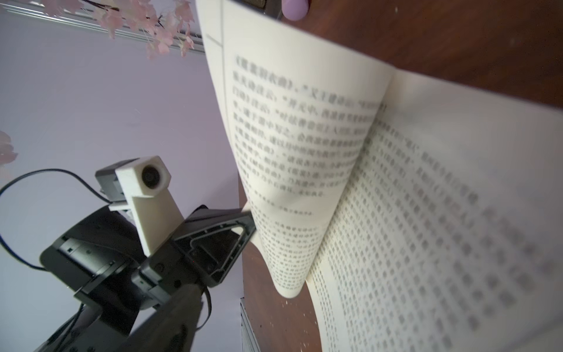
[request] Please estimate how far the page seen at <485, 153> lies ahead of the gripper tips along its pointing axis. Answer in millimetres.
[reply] 9 mm
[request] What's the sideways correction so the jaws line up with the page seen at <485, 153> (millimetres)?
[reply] Right 76 mm
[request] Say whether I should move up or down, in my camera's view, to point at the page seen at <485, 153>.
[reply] Up
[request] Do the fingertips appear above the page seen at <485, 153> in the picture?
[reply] No
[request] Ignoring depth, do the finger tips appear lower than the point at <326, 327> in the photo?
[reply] No
